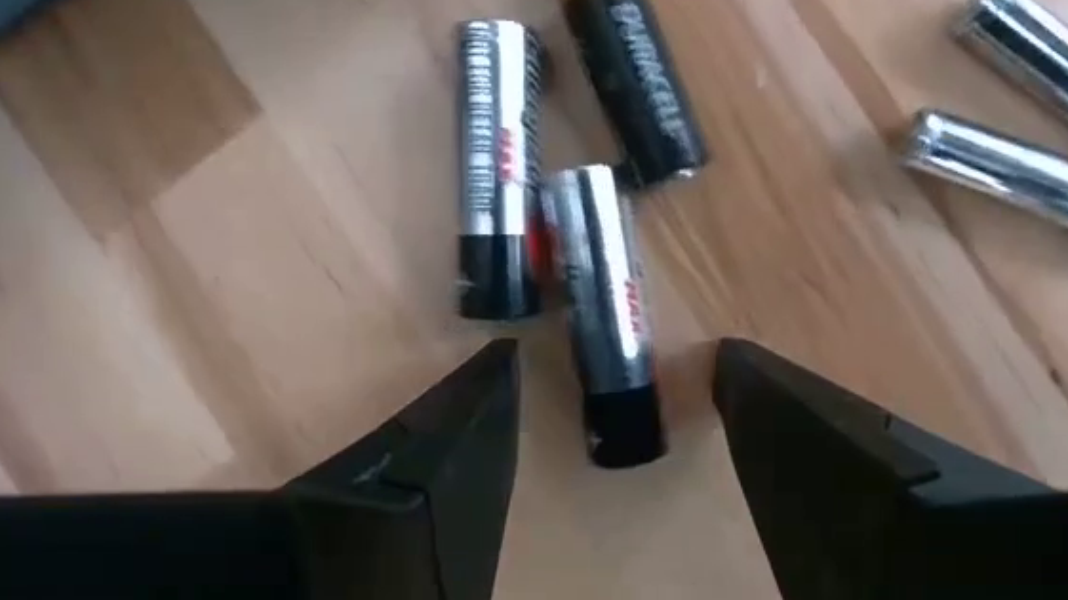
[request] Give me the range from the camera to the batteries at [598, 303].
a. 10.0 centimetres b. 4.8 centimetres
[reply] a
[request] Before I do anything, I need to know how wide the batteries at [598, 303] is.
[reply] 1.3 centimetres
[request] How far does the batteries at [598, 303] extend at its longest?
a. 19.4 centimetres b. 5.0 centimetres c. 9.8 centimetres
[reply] b
